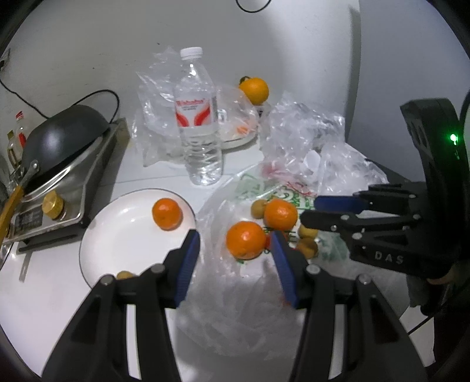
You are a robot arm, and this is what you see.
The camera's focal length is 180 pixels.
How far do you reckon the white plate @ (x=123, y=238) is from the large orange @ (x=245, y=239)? 0.177 meters
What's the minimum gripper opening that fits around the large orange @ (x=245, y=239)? 0.043 meters
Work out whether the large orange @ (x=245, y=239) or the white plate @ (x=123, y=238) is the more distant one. the white plate
